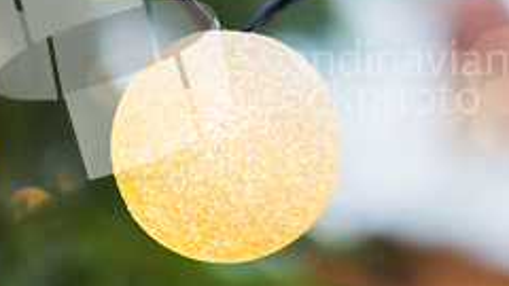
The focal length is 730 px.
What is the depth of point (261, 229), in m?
0.192
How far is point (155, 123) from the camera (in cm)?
18.7
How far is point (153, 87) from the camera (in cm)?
18.9
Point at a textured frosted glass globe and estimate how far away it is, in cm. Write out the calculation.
Position in the image: (225, 147)
Edges: (164, 244), (291, 49)
Size in the image = sqrt((291 - 164)^2 + (244 - 49)^2) = 233 px
Physical size ≈ 6.0 cm
Distance = focal length * physical size / size in the image = 730 * 6.0 / 233 = 18.8 cm
